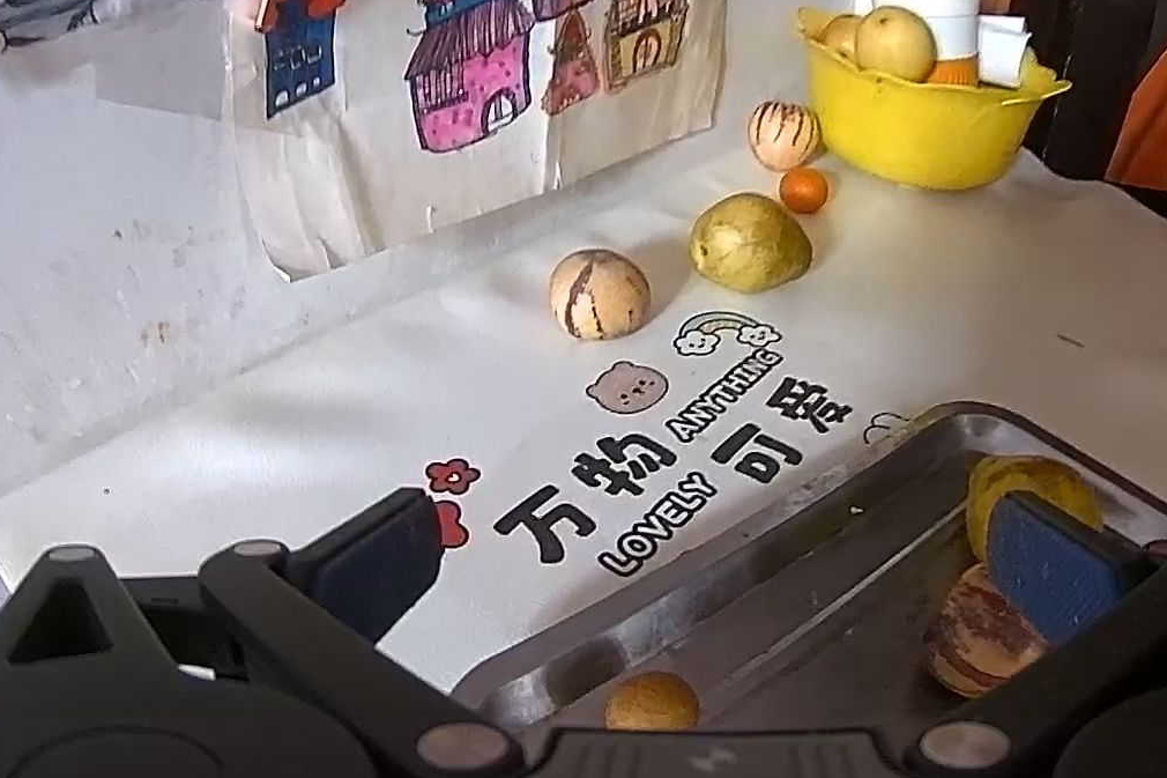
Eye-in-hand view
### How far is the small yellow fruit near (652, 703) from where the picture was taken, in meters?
0.229 m

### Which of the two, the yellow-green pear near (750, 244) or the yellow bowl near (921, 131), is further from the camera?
The yellow bowl

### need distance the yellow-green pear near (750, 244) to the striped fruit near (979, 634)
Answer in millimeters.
258 mm

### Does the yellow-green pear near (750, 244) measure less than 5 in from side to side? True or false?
True

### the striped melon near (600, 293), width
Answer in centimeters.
5.2 cm

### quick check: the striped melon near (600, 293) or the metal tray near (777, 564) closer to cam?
The metal tray

